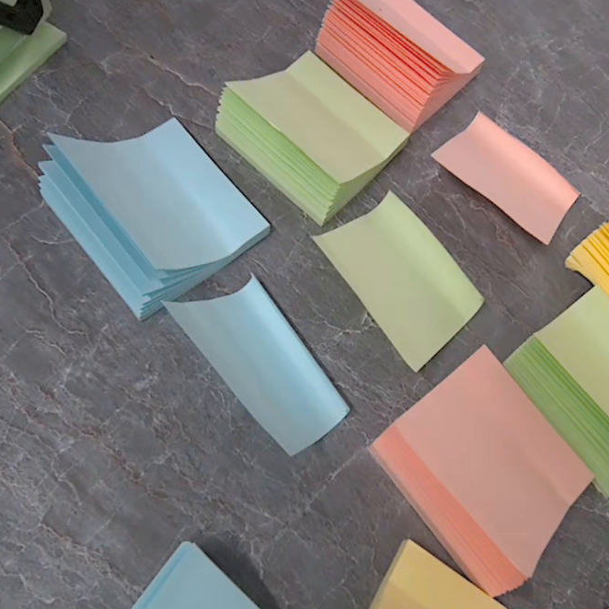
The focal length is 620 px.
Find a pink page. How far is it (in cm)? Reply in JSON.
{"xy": [483, 155], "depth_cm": 37.8}
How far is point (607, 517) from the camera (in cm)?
30.0
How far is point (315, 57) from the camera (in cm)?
37.6
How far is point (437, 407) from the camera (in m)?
0.284
